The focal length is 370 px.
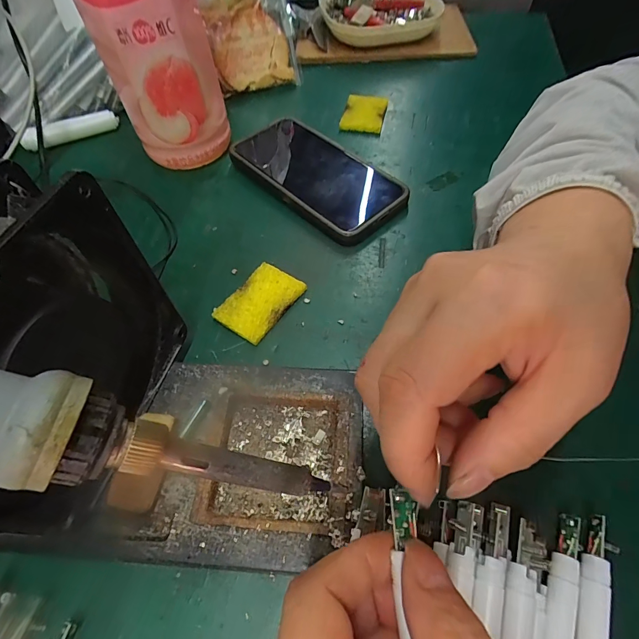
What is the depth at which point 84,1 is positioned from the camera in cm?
24.5

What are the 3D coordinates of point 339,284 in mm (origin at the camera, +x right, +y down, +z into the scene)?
(14, -25, 269)

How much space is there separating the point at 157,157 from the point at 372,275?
0.737ft

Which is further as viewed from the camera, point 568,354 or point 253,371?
point 253,371

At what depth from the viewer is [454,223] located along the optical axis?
297mm

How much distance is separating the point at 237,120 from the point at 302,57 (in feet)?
0.427

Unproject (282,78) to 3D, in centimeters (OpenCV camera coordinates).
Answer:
(-4.1, -26.2, 40.7)

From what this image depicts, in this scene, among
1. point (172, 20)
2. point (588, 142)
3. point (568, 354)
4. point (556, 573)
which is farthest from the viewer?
point (172, 20)

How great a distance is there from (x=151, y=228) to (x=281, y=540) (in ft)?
0.830

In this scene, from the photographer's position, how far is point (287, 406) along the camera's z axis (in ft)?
0.710

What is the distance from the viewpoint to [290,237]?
0.294 meters

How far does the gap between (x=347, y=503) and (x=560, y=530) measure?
0.101 m

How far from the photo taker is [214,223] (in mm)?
307

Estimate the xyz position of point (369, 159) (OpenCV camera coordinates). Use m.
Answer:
(0.046, -0.146, 0.341)

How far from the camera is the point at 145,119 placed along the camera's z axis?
1.006 ft

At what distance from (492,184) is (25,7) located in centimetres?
47.6

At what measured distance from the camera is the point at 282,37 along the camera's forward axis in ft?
1.290

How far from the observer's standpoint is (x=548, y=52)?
0.509 meters

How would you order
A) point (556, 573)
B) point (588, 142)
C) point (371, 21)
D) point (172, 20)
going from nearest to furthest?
point (556, 573), point (588, 142), point (172, 20), point (371, 21)

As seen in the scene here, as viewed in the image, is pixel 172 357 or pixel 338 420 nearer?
pixel 338 420

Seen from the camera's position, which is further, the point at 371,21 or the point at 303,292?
the point at 371,21

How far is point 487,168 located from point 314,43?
0.938 ft

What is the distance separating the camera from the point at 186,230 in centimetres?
30.5
